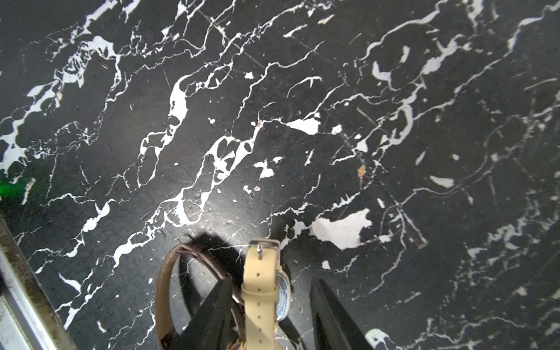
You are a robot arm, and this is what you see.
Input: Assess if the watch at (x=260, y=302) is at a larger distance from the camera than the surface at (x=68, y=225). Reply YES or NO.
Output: NO
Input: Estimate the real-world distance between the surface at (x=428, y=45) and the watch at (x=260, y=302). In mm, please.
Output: 188 millimetres
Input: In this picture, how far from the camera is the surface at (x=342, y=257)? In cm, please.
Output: 13.8 centimetres
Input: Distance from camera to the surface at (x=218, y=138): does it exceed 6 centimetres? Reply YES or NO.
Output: YES
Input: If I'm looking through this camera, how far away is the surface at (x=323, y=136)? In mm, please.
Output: 142 millimetres
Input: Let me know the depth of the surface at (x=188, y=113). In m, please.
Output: 0.151 metres
